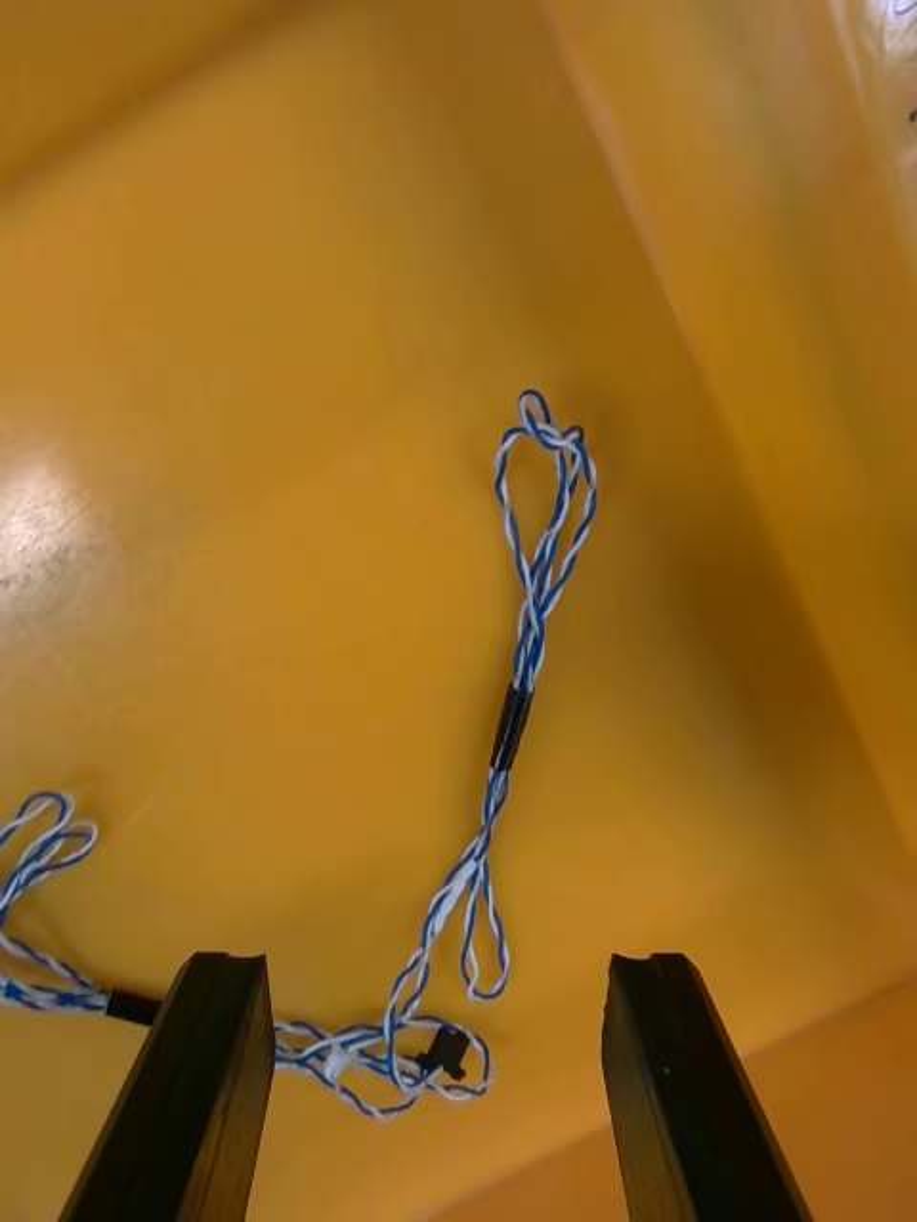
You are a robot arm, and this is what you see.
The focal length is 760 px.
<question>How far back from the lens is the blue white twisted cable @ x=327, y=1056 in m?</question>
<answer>around 0.190 m</answer>
